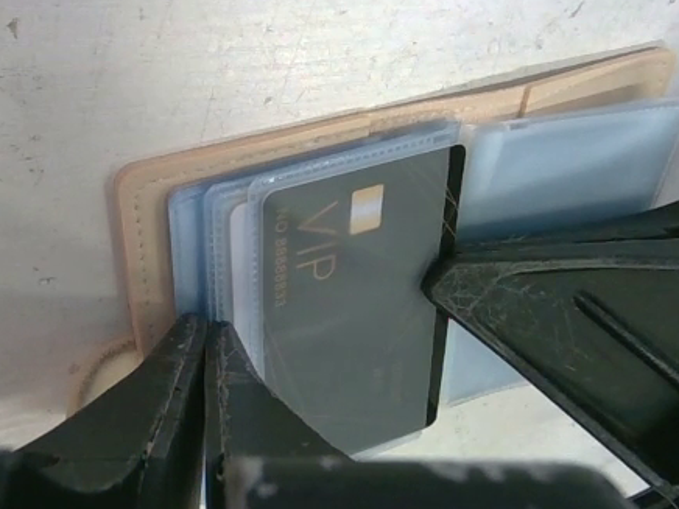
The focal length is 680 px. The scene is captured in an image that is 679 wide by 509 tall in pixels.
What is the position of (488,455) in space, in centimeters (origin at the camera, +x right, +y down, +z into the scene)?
(5.7, 8.0, 27.9)

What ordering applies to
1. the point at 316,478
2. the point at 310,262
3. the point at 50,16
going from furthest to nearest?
1. the point at 310,262
2. the point at 50,16
3. the point at 316,478

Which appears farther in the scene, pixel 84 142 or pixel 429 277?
pixel 429 277

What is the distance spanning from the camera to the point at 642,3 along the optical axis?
188 millimetres

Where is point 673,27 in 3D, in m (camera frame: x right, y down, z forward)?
(0.090, -0.062, 0.200)

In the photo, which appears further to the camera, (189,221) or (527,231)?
(527,231)

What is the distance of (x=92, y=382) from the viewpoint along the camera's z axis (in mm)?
145

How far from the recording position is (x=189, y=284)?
14.4 centimetres

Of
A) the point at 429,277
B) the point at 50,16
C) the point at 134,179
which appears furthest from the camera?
the point at 429,277

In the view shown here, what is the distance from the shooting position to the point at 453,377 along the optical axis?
21.4 centimetres

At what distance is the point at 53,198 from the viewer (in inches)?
4.70

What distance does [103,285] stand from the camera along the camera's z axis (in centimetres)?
13.5

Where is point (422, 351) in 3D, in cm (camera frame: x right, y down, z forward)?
(2.2, 2.7, 19.4)

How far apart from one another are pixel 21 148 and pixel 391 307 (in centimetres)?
10.1

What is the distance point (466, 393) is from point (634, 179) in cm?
8.1

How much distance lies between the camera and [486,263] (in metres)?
0.17

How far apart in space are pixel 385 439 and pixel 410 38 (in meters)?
0.12

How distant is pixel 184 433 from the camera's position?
0.08m

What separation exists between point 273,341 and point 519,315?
0.210ft

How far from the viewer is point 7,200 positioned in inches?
4.50

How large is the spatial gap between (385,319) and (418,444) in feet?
0.28

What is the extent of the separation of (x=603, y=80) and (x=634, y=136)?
20 millimetres
